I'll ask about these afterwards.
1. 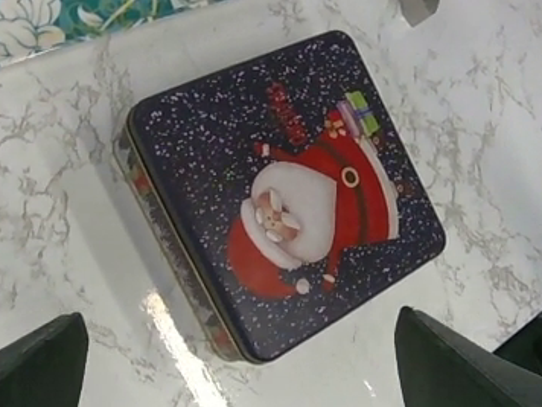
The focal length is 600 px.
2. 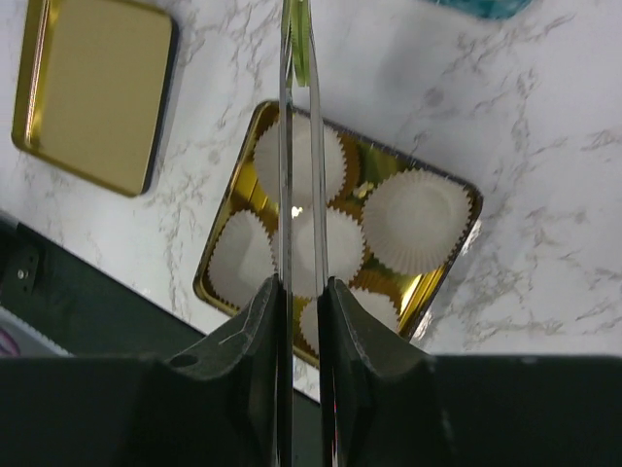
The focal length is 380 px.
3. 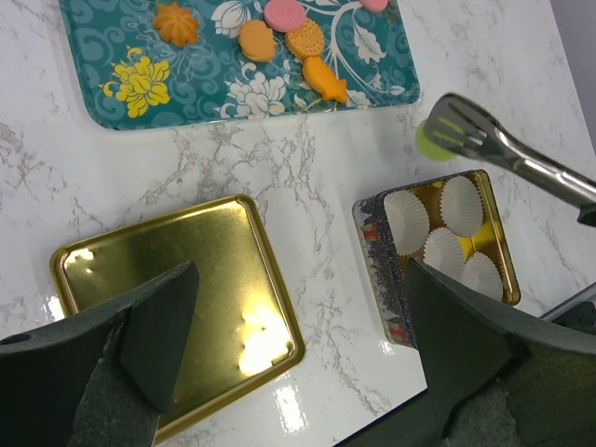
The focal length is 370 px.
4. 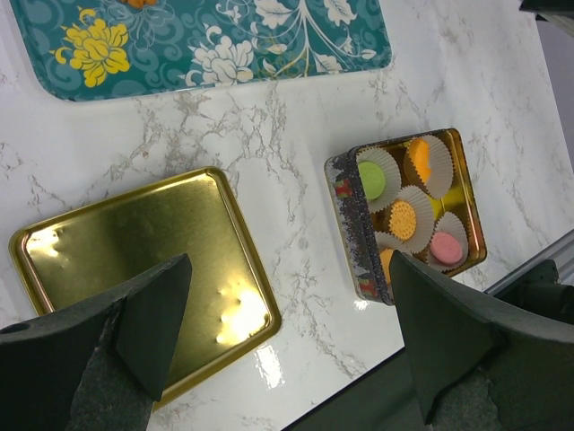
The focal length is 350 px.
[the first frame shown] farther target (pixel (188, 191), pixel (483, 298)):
pixel (483, 298)
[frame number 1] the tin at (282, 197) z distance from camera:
0.364 meters
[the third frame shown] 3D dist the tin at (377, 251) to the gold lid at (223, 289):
0.164 meters
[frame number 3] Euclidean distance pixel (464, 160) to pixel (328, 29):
0.253 meters
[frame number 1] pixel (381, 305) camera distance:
0.454 meters
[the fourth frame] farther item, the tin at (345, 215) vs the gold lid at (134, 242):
the tin
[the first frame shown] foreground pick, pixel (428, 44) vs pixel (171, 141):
pixel (171, 141)
